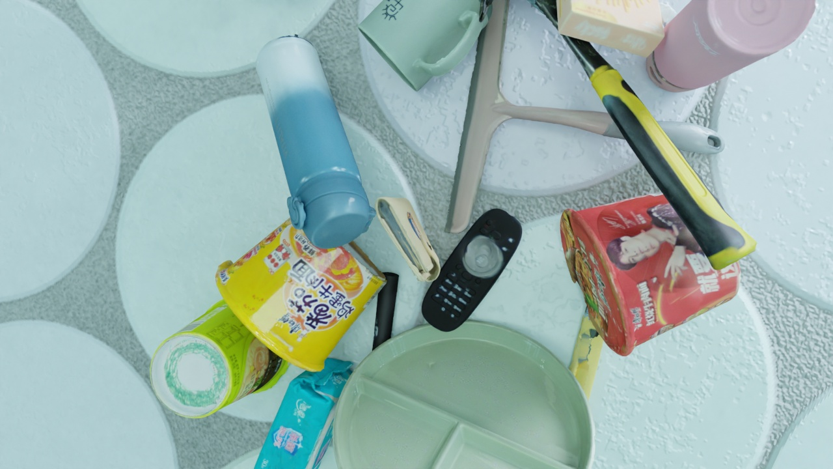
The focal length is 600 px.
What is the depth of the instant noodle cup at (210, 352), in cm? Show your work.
Opposite edges: (161, 403), (254, 336)
Real size across the view ≈ 11.4 cm
Size in pixels = √((254 - 161)² + (403 - 336)²) = 115 px
Distance = focal length · real size / size in pixels = 600 · 11.4 / 115 = 59.5 cm
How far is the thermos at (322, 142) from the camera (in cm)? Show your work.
Opposite edges: (271, 40), (344, 245)
Real size across the view ≈ 19.7 cm
Size in pixels = √((344 - 271)² + (245 - 40)²) = 218 px
Distance = focal length · real size / size in pixels = 600 · 19.7 / 218 = 54.2 cm
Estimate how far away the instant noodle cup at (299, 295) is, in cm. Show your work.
Opposite edges: (222, 263), (335, 346)
Real size across the view ≈ 13.6 cm
Size in pixels = √((335 - 222)² + (346 - 263)²) = 140 px
Distance = focal length · real size / size in pixels = 600 · 13.6 / 140 = 58.3 cm
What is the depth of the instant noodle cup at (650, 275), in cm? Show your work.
Opposite edges: (564, 210), (637, 346)
Real size across the view ≈ 13.6 cm
Size in pixels = √((637 - 564)² + (346 - 210)²) = 154 px
Distance = focal length · real size / size in pixels = 600 · 13.6 / 154 = 53.0 cm
